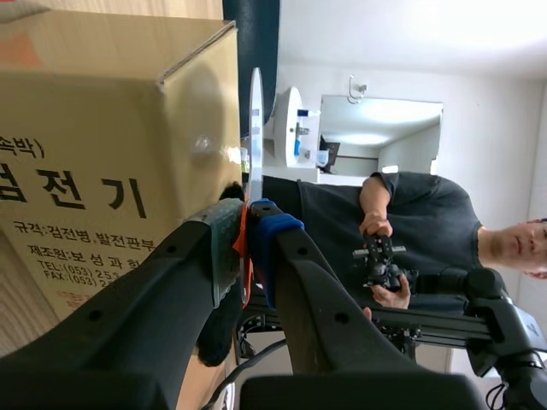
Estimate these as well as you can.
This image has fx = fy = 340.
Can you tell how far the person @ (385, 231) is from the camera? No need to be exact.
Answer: 90 centimetres.
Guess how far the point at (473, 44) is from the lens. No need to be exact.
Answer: It's 209 centimetres away.
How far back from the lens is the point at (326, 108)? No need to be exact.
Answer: The depth is 289 centimetres.
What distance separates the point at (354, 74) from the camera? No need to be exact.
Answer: The camera is 269 centimetres from the point at (354, 74).
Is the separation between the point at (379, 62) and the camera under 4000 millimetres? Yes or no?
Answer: yes
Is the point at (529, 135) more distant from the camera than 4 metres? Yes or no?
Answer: no
